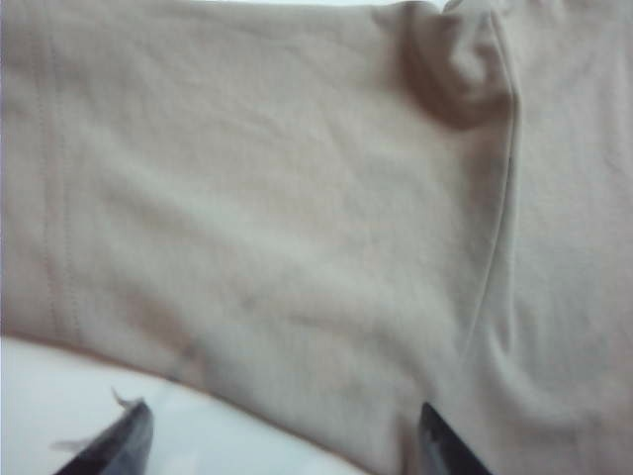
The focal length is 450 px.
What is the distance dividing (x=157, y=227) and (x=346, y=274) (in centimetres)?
7.7

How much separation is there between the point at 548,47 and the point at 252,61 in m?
0.171

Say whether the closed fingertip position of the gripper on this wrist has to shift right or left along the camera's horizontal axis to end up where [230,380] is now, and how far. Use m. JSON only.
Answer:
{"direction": "left", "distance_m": 0.026}

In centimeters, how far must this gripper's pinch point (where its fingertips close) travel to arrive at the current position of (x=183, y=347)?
7.9

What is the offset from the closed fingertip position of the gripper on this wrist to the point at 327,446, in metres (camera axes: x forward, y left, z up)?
(0.082, -0.010, -0.044)

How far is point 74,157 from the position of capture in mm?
158

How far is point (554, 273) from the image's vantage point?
0.764ft

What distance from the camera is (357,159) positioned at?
20.0 centimetres

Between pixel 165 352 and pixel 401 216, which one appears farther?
pixel 401 216

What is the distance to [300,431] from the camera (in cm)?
17.4

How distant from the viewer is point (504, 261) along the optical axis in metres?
0.219

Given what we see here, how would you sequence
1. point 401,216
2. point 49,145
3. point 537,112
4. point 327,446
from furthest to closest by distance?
point 537,112 → point 401,216 → point 327,446 → point 49,145

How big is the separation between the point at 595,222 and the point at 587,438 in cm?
11.4

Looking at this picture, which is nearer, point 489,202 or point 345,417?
point 345,417

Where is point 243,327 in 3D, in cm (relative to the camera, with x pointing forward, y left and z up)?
(17.1, 3.1, -3.4)

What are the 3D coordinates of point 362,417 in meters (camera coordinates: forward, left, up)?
(0.184, -0.015, -0.073)

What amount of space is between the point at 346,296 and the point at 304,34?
0.381 feet

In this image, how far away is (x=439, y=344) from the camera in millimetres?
200

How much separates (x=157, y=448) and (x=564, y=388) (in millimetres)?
190

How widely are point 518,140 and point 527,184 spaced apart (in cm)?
2.9

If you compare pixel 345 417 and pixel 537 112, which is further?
pixel 537 112

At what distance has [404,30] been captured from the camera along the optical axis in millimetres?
214

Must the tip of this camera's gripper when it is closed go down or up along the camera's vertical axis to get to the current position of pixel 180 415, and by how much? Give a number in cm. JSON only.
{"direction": "down", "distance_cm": 2.4}

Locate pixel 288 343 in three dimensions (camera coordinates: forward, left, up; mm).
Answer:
(177, 14, -41)

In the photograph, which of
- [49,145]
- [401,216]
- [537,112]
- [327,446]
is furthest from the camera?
[537,112]

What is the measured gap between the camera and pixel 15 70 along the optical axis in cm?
15.4

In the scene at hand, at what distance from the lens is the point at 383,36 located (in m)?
0.211
